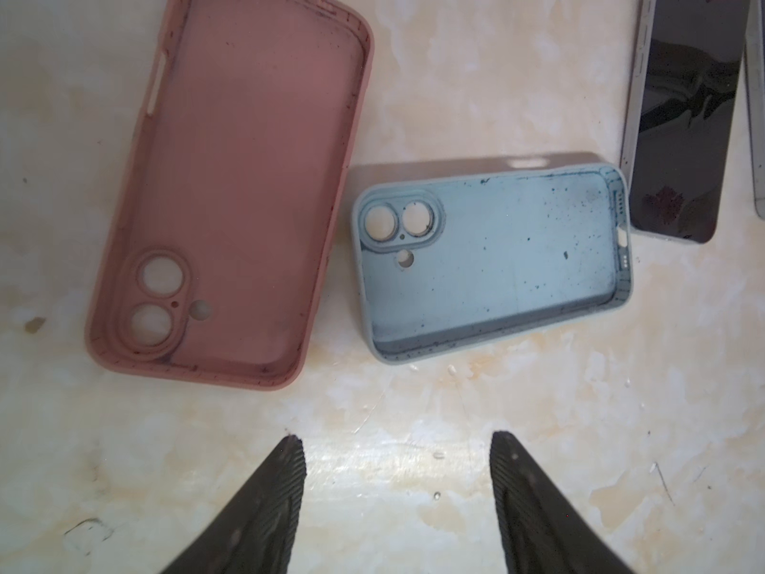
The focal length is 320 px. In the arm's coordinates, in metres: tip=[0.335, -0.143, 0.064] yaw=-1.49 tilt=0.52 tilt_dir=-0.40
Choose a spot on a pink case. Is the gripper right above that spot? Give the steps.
Pink case: pixel (228, 199)
Going straight down, the gripper lands at: (361, 391)
Gap right in the image ≈ -0.054 m
Gap up in the image ≈ 0.079 m
Image right, in the arm's axes = (cos(yaw), sin(yaw)) = (cos(-1.49), sin(-1.49)) = (0.081, -0.997)
Image up, in the arm's axes = (-sin(yaw), cos(yaw)) = (0.997, 0.081)
Move = gap right × image right + gap up × image up = -0.054 × (0.081, -0.997) + 0.079 × (0.997, 0.081) = (0.074, 0.060) m
New position = tip + move = (0.335, -0.143) + (0.074, 0.060) = (0.409, -0.083) m
Length of the move = √(0.074² + 0.060²) = 0.095 m
Lined up (within 0.02 m)? 0.095 ≥ 0.02, so no
